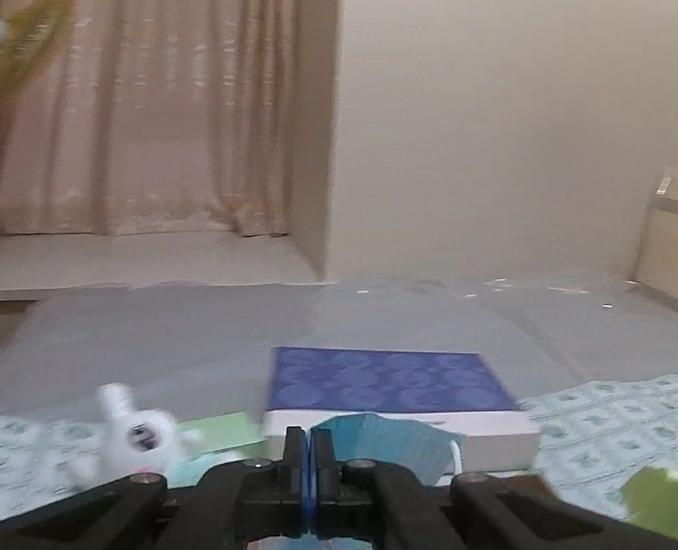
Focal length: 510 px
How far away does the surface at [203, 406] sit from the point where this was shot?
0.74 metres.
Distance between the surface at [487, 172] and the surface at [203, 406] please
1.15 metres.
If you measured straight from the surface at [671, 162] to the surface at [42, 449] with a ruler, what would you get?
2.16 metres.
How far off is the surface at [283, 276] from the surface at [676, 194]?
1.47 metres.
Estimate the camera's range to the surface at [42, 449].
0.58 metres.
the depth at the surface at [676, 194]?
1.61 metres.
Say whether the surface at [671, 162] is located less than 0.75 metres from the camera that shot this.
No.
